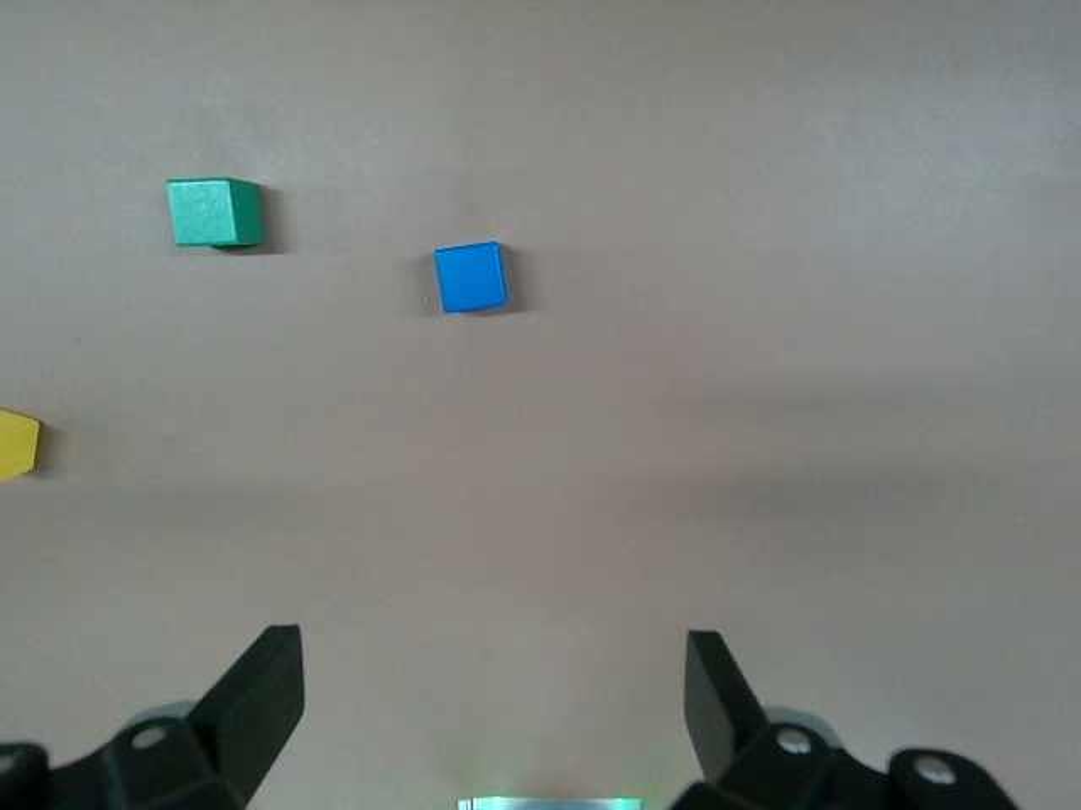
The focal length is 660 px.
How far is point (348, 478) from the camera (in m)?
0.59
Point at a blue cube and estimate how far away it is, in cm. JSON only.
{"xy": [468, 277], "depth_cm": 50.5}
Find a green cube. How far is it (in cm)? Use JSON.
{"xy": [213, 211], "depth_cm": 49.4}
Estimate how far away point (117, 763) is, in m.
0.10
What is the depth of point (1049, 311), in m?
0.56
